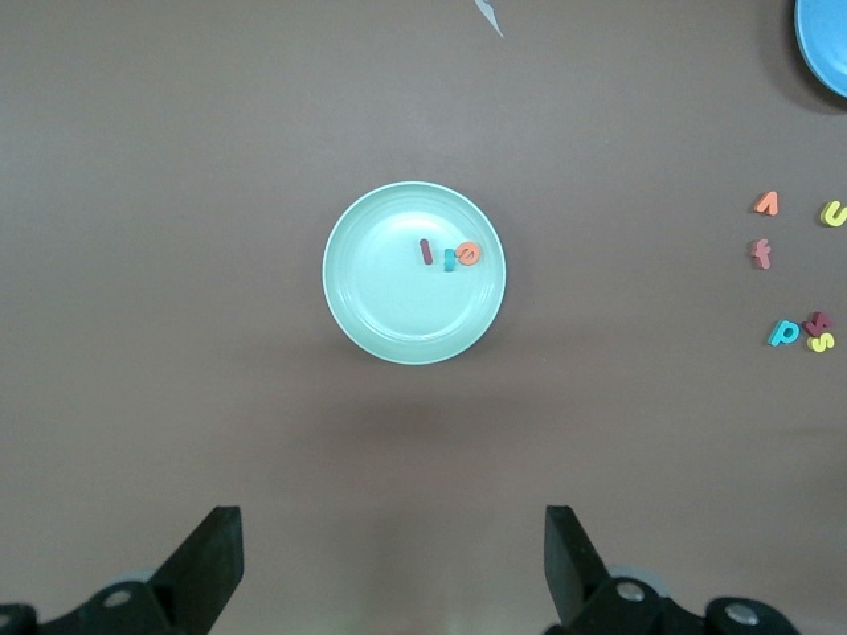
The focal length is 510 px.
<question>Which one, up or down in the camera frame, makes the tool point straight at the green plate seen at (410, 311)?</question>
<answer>up</answer>
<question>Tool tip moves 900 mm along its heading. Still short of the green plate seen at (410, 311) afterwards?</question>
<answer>no</answer>
